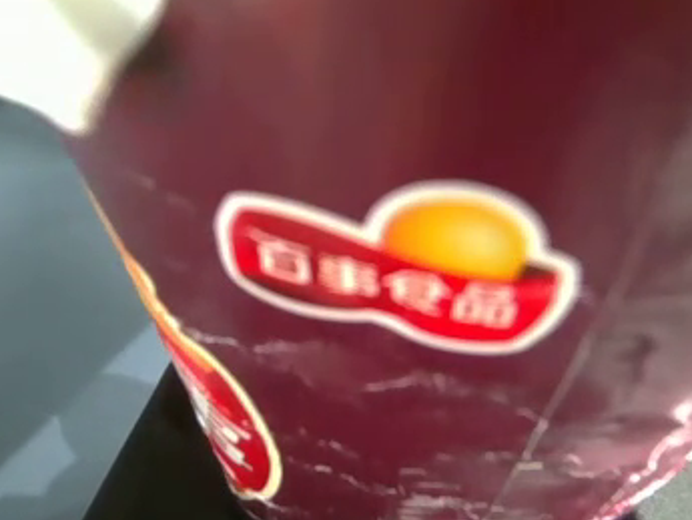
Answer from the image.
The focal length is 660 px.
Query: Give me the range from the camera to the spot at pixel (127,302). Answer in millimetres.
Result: It's about 261 millimetres away.
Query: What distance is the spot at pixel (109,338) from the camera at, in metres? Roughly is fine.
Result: 0.25 metres.
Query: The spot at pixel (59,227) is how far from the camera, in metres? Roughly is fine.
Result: Close to 0.28 metres.
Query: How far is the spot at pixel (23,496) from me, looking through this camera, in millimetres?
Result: Somewhere near 209 millimetres.
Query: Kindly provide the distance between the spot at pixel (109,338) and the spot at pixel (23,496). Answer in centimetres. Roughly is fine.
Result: My estimate is 6 centimetres.
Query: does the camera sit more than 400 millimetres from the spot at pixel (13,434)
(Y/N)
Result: N
